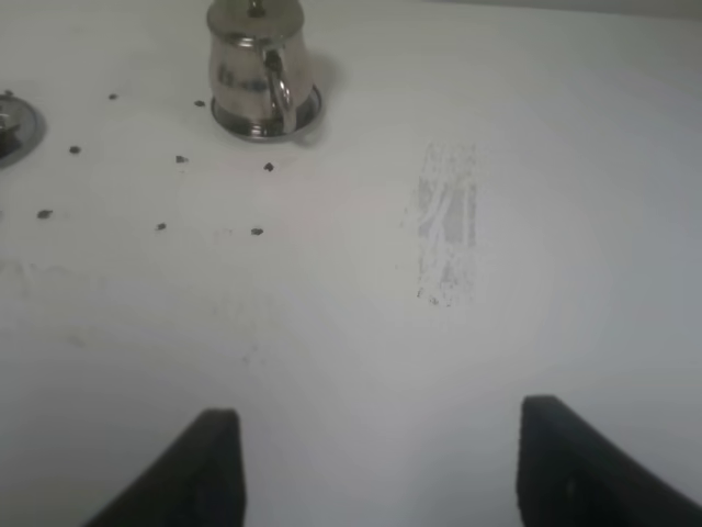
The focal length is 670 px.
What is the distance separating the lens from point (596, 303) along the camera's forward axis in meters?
0.457

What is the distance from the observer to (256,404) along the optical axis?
15.62 inches

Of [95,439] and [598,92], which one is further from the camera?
[598,92]

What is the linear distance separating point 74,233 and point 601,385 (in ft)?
1.202

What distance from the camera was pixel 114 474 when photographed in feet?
1.205

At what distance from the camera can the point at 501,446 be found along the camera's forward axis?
0.389 m

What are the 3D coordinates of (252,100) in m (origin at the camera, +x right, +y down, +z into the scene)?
(-0.078, -0.127, 0.521)

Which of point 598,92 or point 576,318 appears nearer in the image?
point 576,318

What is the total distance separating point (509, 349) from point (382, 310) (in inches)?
3.37

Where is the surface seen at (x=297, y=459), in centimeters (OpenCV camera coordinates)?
(-3.1, 11.0, 37.7)

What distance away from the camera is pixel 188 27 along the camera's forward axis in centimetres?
62.9

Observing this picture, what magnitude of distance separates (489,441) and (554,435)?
0.984ft

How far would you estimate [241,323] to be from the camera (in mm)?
432

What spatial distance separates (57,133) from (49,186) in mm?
58

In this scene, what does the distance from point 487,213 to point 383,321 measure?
12.9cm

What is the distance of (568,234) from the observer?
1.623ft

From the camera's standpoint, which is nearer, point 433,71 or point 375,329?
point 375,329

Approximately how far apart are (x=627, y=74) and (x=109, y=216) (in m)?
0.473

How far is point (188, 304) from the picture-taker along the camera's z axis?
0.439 meters

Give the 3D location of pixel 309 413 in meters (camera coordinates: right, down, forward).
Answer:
(-0.026, 0.088, 0.395)

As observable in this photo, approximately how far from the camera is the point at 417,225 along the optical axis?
493 mm
